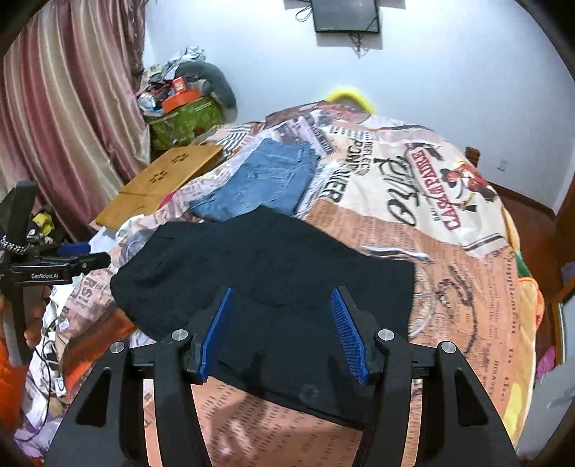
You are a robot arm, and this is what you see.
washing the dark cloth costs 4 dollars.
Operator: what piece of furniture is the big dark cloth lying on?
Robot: bed
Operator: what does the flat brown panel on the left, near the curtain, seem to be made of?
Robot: it seems to be made of cardboard.
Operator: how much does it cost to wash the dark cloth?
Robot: 4 dollars
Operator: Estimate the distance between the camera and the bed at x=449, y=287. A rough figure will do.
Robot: Around 24 cm.
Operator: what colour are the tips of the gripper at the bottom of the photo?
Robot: blue
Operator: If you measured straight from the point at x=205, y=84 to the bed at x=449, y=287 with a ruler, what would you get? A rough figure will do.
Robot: Around 176 cm.
